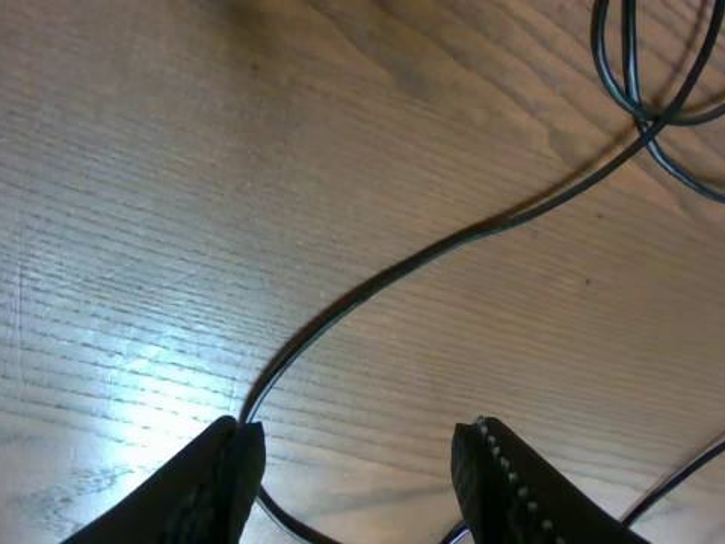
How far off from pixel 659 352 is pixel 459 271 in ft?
0.500

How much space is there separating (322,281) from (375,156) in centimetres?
5.8

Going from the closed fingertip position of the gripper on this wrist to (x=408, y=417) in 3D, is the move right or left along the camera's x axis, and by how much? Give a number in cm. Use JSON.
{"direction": "right", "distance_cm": 2.5}

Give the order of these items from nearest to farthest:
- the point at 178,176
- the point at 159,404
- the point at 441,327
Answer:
the point at 178,176 → the point at 159,404 → the point at 441,327

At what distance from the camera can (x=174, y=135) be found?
0.593ft

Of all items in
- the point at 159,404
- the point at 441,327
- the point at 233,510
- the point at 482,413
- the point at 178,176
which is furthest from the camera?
the point at 482,413

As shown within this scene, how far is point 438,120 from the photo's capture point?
209 millimetres

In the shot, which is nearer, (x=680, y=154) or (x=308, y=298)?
(x=308, y=298)

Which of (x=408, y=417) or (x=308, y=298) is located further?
(x=408, y=417)

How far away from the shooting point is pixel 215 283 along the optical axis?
0.202m

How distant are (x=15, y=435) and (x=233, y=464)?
0.166m

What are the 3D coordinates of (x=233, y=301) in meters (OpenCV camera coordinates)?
(-0.054, 0.012, 0.207)

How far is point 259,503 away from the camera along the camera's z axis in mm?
241

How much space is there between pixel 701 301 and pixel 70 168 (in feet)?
1.094

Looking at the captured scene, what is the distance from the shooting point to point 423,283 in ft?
0.758

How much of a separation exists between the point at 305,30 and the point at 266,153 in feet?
0.156

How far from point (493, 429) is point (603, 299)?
0.212 metres

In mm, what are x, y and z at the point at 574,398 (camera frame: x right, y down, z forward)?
(123, 73, 284)

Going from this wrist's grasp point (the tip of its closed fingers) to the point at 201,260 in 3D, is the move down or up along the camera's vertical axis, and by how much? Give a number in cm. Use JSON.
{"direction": "up", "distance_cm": 3.8}

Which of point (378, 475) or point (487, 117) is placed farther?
point (378, 475)

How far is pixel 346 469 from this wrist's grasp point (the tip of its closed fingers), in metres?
0.170

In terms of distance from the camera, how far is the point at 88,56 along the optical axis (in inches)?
6.51

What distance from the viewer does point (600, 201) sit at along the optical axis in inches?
9.74

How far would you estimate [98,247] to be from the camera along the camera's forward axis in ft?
0.605

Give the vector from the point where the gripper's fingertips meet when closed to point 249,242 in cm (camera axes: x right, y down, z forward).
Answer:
(-4.5, -4.6, 10.6)

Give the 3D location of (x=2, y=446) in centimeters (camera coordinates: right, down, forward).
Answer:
(-14.6, 7.1, 19.6)

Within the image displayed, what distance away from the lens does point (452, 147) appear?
21.5cm
